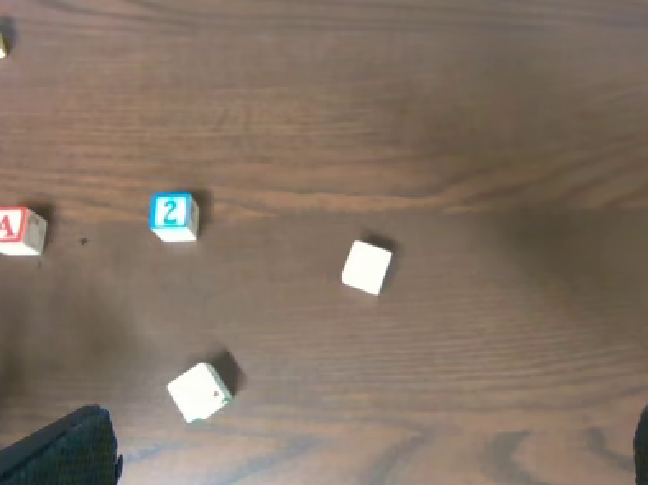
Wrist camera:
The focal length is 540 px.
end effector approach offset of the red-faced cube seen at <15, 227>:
306 mm
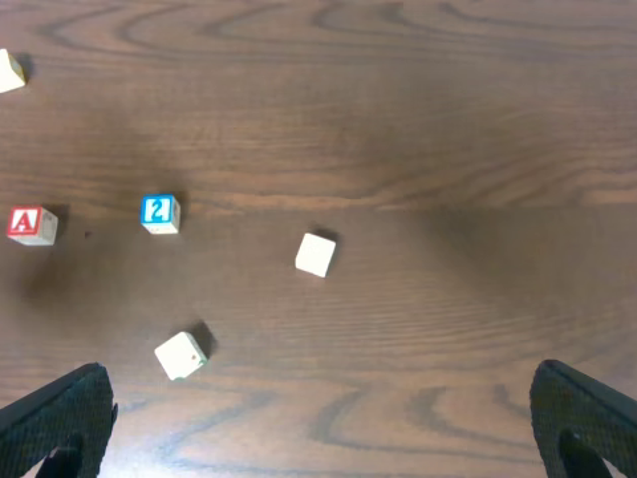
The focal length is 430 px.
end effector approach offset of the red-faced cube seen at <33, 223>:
305 mm
